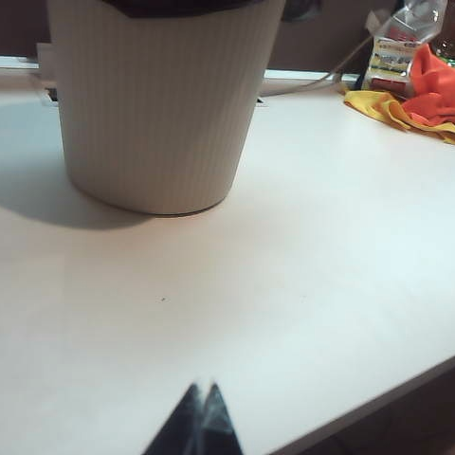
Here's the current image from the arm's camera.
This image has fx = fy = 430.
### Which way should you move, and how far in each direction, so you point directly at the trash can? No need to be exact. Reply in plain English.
Approximately 6 cm left and 2 cm up.

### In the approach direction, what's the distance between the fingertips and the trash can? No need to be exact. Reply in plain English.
About 30 cm, forward only.

